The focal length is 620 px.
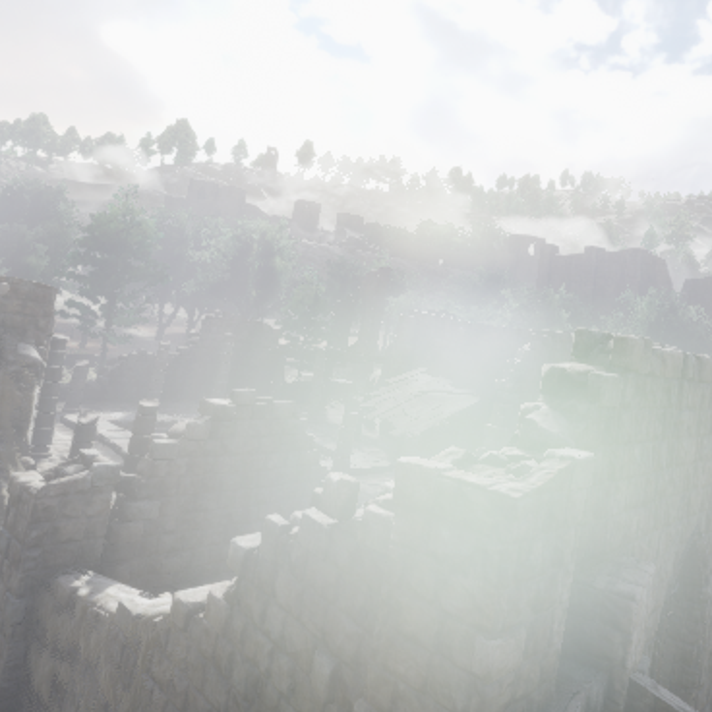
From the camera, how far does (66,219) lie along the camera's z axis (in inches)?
2610

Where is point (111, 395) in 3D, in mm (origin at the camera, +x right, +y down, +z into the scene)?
(-11845, 1676, 33838)

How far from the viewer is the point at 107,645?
1085 centimetres

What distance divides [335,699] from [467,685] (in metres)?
2.13

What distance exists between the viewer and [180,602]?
9.38 metres

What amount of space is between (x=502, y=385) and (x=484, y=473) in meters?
17.6

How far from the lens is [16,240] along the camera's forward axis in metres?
55.6

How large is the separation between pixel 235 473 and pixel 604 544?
398 inches

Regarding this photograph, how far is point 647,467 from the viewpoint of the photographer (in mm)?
7780

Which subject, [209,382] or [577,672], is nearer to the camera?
[577,672]

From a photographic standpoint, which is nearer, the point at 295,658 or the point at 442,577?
the point at 442,577

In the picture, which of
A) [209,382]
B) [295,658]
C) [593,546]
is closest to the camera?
[593,546]

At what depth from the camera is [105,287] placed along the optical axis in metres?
41.6

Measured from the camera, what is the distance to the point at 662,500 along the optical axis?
8.37 meters

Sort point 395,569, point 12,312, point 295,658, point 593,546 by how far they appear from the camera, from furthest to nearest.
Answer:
point 12,312
point 295,658
point 593,546
point 395,569

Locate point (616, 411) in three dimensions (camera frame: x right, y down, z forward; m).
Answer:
(3.01, 0.63, 6.88)

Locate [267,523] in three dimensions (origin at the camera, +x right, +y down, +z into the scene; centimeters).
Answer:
(-97, 195, 804)

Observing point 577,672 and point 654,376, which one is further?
point 654,376

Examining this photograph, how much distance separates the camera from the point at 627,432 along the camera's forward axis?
23.6 ft

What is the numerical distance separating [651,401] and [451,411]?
18.0m

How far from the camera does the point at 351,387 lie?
4426 cm

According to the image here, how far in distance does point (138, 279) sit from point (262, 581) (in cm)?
3682

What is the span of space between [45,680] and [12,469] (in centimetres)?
525
